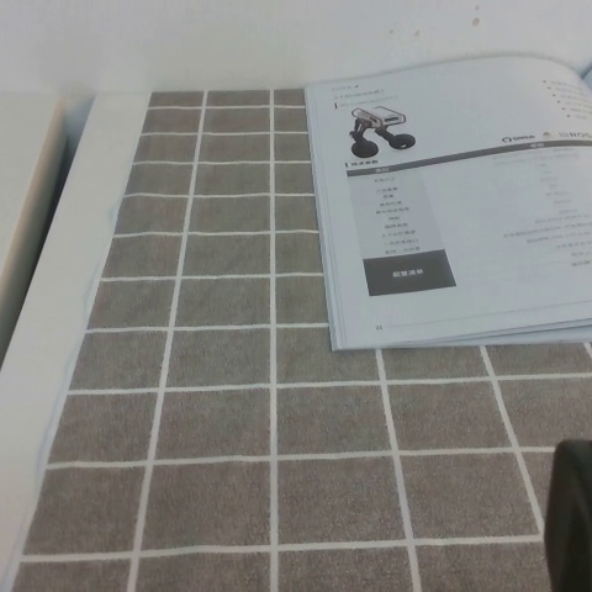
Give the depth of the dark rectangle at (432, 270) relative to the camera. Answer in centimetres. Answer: It's 39.0 centimetres away.
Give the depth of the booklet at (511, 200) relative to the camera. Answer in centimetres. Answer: It's 43.2 centimetres away.
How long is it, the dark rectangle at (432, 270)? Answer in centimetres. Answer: That's around 4.4 centimetres.
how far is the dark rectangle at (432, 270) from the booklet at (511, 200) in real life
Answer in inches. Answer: Around 3.1 inches.
